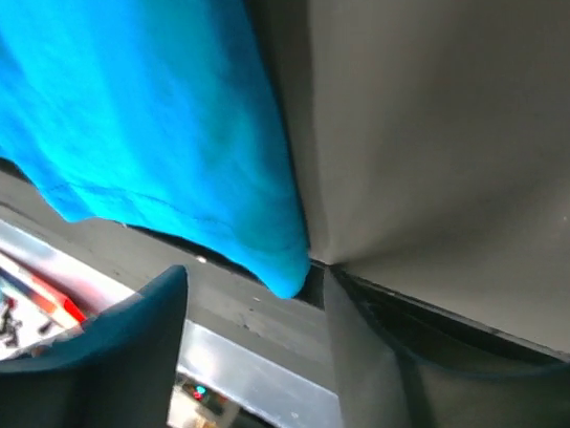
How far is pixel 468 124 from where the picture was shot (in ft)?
0.23

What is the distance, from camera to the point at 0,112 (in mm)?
150

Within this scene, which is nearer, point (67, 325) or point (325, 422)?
point (325, 422)

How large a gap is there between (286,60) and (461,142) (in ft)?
0.12

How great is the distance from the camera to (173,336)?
0.12 metres

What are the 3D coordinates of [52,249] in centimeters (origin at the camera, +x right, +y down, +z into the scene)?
(-22.2, 3.4, 38.0)

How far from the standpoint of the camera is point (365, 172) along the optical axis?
0.09 metres

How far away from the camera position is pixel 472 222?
9.1cm

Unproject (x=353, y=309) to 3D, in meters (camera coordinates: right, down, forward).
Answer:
(0.017, 0.024, 0.105)

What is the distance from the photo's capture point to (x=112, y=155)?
0.14 m

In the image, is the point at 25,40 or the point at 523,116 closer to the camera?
the point at 523,116

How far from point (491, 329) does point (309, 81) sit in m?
0.09

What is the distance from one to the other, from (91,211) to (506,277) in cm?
16.3

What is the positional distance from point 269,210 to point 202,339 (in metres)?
0.26

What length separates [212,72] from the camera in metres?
0.09

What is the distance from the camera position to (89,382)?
6.2 centimetres

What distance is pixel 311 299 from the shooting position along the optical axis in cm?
17.3

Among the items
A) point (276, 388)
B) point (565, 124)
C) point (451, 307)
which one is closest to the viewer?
point (565, 124)

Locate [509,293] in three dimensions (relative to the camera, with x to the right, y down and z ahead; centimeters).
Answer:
(5.6, 2.0, 10.4)

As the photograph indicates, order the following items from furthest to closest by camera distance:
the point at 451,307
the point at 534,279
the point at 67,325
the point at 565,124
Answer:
the point at 67,325
the point at 451,307
the point at 534,279
the point at 565,124

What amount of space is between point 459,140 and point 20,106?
14.4 centimetres

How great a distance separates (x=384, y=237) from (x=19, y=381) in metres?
0.09

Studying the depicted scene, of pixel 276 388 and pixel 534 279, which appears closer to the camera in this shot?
pixel 534 279
